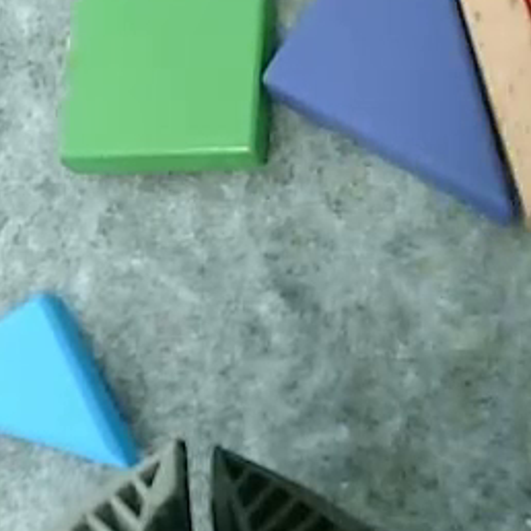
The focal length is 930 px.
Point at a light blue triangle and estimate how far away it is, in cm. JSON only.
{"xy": [19, 381], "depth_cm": 16.3}
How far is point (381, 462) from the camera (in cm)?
15.3
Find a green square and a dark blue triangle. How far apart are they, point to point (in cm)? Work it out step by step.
Green square: at (165, 68), depth ≈ 16.2 cm
Dark blue triangle: at (398, 44), depth ≈ 15.5 cm
Offset across the image ≈ 3.9 cm
Depth offset = 16.2 - 15.5 = 0.7 cm
Distance = sqrt(offset across the image^2 + depth offset^2) = sqrt(3.9^2 + 0.7^2) = 4.0 cm
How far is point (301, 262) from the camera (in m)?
0.158
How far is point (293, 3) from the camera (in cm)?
17.0
